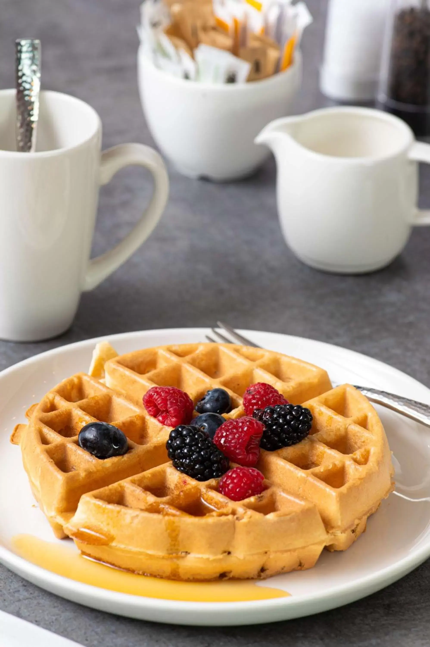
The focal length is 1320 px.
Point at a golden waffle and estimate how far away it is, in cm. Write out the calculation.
Position in the image: (185, 504)
Opposite edges: (24, 462), (389, 475)
Apparent size = sqrt((389 - 24)**2 + (475 - 462)**2) = 365 px
Actual size ~ 16.4 cm
Distance = focal length * actual size / apparent size = 1320 * 16.4 / 365 = 59.3 cm
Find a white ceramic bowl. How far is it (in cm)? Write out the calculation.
Position in the image: (212, 119)
Opposite edges: (147, 119), (290, 112)
Apparent size = sqrt((290 - 147)**2 + (119 - 112)**2) = 143 px
Actual size ~ 9.6 cm
Distance = focal length * actual size / apparent size = 1320 * 9.6 / 143 = 88.6 cm
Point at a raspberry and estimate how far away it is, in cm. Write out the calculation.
Position in the image: (240, 440)
Opposite edges: (226, 420), (257, 460)
Apparent size = sqrt((257 - 226)**2 + (460 - 420)**2) = 51 px
Actual size ~ 2.3 cm
Distance = focal length * actual size / apparent size = 1320 * 2.3 / 51 = 59.5 cm
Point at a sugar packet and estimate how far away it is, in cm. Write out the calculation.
Position in the image: (220, 66)
Opposite edges: (194, 57), (248, 75)
Apparent size = sqrt((248 - 194)**2 + (75 - 57)**2) = 57 px
Actual size ~ 3.7 cm
Distance = focal length * actual size / apparent size = 1320 * 3.7 / 57 = 85.7 cm
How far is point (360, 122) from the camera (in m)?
0.849
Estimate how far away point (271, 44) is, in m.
0.888
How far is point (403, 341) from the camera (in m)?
0.765
